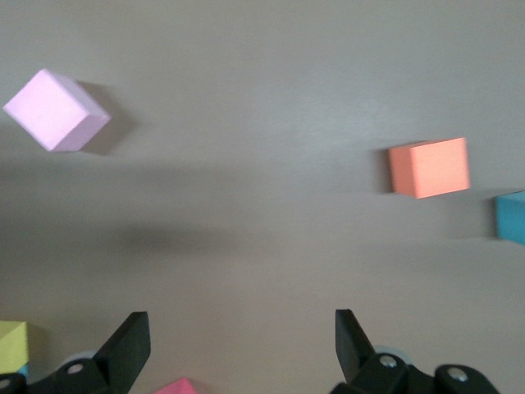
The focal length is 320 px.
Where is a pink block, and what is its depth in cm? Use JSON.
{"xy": [52, 107], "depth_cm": 33.0}
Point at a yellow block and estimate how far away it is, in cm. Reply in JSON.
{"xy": [13, 332], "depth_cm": 40.6}
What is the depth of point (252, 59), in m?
0.388
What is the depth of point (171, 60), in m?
0.384
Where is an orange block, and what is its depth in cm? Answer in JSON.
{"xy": [429, 168], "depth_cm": 35.5}
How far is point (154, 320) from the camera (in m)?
0.434
